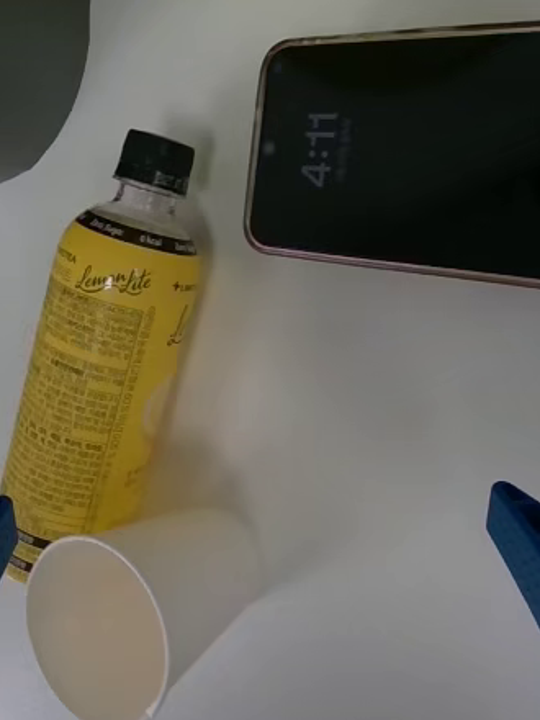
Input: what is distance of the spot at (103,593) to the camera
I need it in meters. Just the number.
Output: 0.27
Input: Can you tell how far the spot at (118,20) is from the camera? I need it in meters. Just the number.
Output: 0.32
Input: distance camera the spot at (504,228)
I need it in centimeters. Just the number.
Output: 20
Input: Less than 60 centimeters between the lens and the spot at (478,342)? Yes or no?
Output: Yes
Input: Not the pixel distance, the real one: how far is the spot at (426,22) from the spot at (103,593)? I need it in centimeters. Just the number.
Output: 26
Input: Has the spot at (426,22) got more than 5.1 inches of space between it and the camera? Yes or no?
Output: Yes
